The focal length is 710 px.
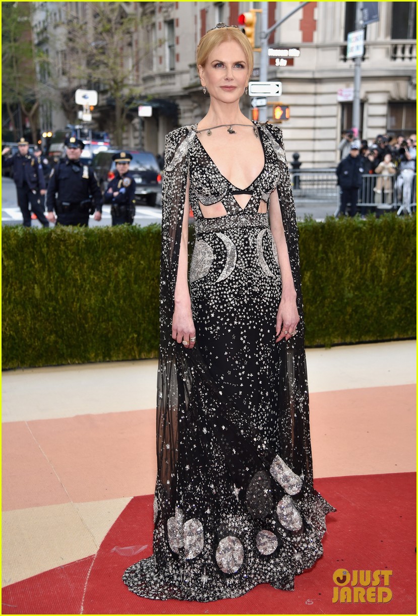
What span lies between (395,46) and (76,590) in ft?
105

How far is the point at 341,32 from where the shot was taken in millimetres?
29750

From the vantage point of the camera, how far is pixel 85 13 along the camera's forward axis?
164ft

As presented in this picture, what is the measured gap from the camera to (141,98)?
4731 centimetres

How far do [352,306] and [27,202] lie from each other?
11.2 meters

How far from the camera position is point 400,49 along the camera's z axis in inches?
1204

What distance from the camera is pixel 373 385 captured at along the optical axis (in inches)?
262

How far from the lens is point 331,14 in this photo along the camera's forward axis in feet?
95.4

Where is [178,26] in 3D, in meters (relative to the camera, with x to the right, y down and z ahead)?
(-1.78, -16.53, 42.03)

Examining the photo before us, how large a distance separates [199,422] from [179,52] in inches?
1683

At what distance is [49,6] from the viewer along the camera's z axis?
6288cm

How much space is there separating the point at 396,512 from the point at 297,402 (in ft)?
3.35

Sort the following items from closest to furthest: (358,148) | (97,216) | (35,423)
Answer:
(35,423), (97,216), (358,148)

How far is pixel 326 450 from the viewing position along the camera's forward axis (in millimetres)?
5059

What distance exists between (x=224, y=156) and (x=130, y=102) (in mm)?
48324

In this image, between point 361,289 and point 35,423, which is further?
point 361,289

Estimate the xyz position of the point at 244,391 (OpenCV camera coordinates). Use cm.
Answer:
(17, 40, 339)

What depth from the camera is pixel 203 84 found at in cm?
339

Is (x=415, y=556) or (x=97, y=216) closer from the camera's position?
(x=415, y=556)

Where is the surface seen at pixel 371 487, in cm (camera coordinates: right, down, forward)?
(101, 111, 441)

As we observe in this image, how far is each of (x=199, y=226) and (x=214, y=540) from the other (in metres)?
1.47

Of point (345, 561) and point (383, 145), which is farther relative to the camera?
point (383, 145)

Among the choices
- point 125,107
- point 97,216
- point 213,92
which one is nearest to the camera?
point 213,92
